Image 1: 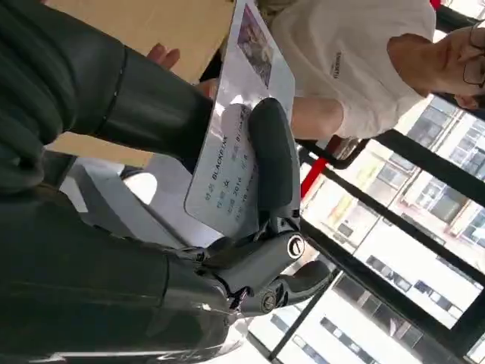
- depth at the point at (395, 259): 10.4 feet.
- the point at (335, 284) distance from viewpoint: 11.4 feet.
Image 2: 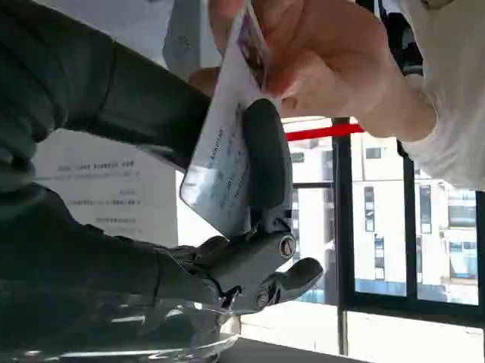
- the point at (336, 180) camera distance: 11.1 feet.
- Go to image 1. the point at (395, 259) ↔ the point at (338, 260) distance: 1.9 feet.
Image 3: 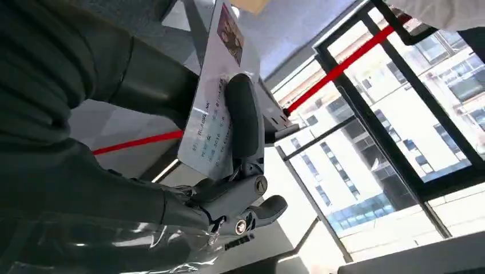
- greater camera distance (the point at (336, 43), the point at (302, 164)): The point at (302, 164).
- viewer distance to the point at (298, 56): 11.2 feet.
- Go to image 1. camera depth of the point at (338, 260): 10.9 feet.
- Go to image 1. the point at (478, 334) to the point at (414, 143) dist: 6.0 feet.
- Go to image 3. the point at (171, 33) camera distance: 5.4 feet.
